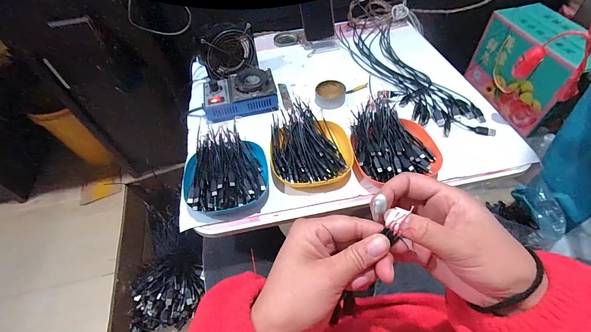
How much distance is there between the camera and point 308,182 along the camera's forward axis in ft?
1.504

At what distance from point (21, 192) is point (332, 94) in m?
1.301

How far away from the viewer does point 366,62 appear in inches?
27.23

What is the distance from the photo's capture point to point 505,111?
899mm

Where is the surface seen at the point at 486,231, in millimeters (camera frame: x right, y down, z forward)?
(144, 49, 218)

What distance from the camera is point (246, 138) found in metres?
0.521

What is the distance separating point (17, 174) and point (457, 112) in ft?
4.884

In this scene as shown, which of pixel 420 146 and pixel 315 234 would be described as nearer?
pixel 315 234

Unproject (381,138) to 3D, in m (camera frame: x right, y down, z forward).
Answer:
(0.145, -0.046, 0.491)

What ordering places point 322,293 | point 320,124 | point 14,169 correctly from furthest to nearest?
point 14,169 → point 320,124 → point 322,293

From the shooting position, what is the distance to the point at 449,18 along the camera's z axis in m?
0.964

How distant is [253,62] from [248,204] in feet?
1.252

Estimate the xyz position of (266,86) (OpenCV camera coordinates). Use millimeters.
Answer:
(-59, -164, 594)

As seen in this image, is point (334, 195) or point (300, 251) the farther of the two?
point (334, 195)

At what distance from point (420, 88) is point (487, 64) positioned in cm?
52.3

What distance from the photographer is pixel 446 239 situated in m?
0.214

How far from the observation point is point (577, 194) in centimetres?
69.6

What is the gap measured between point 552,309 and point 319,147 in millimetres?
353

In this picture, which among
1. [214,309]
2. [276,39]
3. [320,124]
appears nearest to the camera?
[214,309]

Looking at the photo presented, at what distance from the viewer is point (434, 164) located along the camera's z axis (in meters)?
0.474

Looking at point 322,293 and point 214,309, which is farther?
point 214,309

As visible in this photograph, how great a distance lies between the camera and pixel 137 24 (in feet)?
2.310

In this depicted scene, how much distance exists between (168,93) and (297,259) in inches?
47.18
